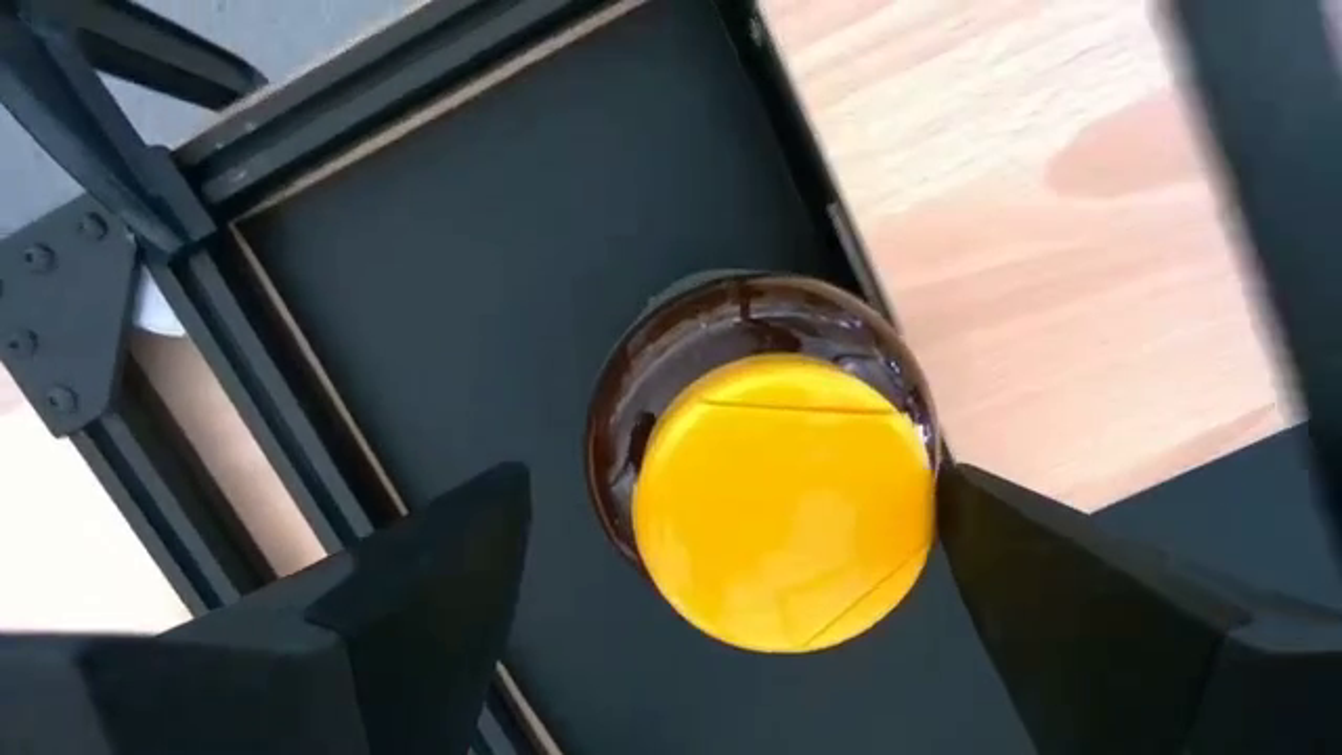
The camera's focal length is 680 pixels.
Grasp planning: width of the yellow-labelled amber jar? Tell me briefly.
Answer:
To fit around the yellow-labelled amber jar, the fingers should spread 6.2 centimeters.
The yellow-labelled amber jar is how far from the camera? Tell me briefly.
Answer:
The camera is separated from the yellow-labelled amber jar by 10.5 centimeters.
